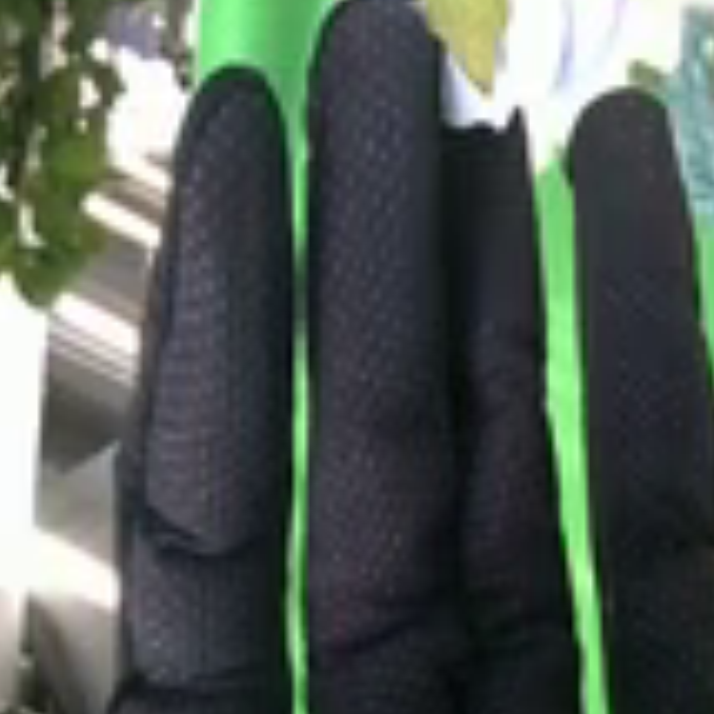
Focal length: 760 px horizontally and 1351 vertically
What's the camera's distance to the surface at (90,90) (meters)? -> about 3.093m
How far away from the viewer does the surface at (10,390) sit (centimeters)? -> about 361.4cm
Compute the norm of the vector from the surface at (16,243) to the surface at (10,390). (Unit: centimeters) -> about 79.6cm
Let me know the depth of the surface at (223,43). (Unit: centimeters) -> about 133.0cm
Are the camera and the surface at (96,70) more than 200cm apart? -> yep
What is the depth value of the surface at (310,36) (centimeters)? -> about 130.6cm
